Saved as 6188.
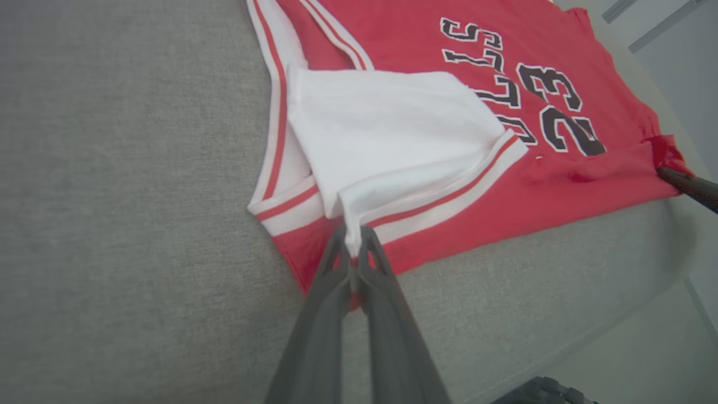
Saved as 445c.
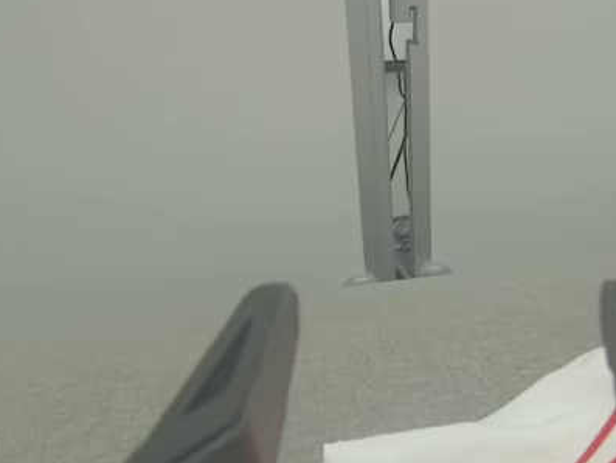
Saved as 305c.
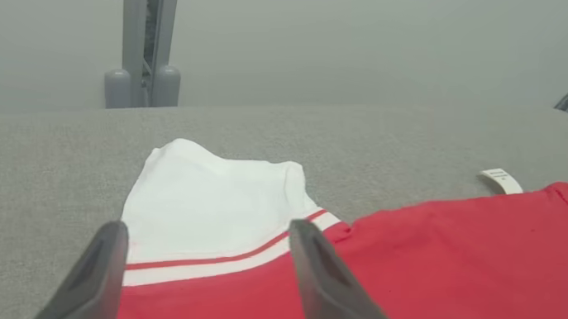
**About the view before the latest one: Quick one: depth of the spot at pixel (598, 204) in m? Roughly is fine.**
0.75

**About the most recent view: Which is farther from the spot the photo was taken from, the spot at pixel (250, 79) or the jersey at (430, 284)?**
spot at pixel (250, 79)

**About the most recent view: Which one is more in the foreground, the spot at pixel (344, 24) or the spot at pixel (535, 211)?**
spot at pixel (535, 211)

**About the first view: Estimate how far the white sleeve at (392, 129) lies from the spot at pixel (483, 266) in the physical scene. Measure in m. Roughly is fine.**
0.09

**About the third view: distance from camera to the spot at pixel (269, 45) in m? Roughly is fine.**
0.64

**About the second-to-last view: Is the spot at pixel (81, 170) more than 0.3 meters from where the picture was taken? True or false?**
true

